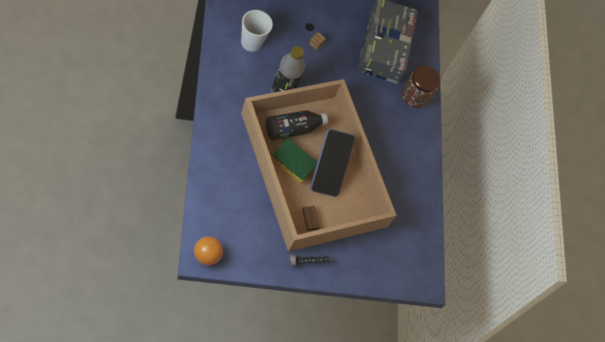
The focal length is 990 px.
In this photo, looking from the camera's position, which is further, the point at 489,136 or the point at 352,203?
the point at 489,136

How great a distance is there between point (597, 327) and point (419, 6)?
1439 millimetres

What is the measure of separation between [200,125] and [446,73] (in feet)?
3.35

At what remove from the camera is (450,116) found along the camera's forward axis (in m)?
3.04

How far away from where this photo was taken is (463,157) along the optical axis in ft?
9.42

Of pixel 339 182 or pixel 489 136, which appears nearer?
pixel 339 182

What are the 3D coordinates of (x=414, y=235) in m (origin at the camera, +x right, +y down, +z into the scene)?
(0.273, 0.158, 2.413)

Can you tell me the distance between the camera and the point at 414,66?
2626mm

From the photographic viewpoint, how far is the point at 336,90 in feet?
8.18

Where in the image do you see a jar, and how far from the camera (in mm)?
(421,87), 2483 mm

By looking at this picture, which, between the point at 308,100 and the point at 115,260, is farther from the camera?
the point at 115,260

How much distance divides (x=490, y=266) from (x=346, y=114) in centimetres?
54.5

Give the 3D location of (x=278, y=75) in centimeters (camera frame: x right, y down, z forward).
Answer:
(-5.9, -23.3, 241.9)

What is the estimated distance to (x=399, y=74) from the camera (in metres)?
2.55

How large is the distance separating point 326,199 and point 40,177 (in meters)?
1.27

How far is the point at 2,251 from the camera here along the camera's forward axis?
3.14m

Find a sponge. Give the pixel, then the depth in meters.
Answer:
[294, 161], 2.397 meters

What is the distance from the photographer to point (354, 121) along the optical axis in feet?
8.00

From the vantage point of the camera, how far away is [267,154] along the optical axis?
2.34m
